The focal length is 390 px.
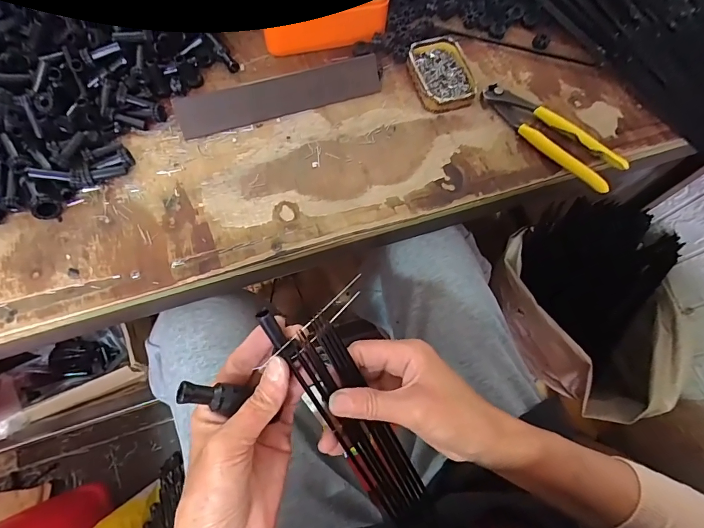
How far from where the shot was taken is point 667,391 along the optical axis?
2.056ft

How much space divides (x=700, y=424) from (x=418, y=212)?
2.355 ft

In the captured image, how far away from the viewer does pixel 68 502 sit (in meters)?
0.871

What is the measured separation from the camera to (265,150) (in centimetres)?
40.9

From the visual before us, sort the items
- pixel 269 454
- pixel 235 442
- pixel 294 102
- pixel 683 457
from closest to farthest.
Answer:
pixel 235 442 → pixel 269 454 → pixel 294 102 → pixel 683 457

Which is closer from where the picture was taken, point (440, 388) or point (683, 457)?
point (440, 388)

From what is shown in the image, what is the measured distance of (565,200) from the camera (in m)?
0.662

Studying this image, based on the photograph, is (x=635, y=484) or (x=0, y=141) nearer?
(x=635, y=484)

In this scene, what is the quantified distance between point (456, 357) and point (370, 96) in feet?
0.989

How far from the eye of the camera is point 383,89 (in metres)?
0.445

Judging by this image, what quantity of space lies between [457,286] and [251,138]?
26.9 centimetres

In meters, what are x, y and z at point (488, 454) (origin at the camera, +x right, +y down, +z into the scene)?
(0.094, 0.131, 0.268)

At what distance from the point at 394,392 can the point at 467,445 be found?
0.196 ft

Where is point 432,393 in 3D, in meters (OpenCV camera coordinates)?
(0.056, 0.090, 0.273)

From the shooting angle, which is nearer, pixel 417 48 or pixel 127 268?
pixel 127 268

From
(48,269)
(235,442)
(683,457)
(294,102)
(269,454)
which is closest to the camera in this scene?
(235,442)

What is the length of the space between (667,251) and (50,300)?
2.807ft

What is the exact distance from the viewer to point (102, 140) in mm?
394

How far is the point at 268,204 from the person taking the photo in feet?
1.265

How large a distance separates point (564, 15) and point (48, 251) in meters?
0.609

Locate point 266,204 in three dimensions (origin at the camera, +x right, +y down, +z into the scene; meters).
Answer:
(-0.084, -0.059, 0.386)

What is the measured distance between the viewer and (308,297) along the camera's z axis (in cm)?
106.8

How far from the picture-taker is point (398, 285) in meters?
0.445
